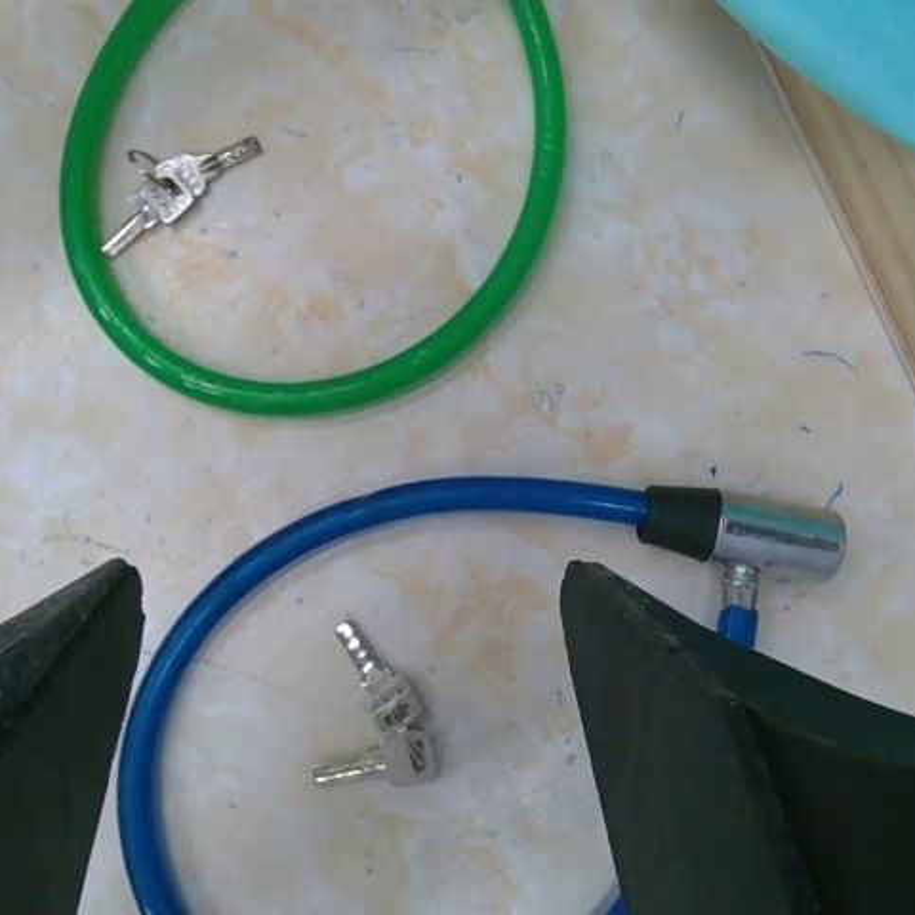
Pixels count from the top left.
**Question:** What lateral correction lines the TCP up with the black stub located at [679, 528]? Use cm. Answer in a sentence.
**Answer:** The off-center distance of the black stub located at [679, 528] from the gripper centerline is 10.0 centimeters right.

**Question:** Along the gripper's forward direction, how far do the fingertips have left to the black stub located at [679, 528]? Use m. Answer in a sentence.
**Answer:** Ignoring sideways offset, the black stub located at [679, 528] is ahead of the fingertips along the tool axis by 0.073 meters.

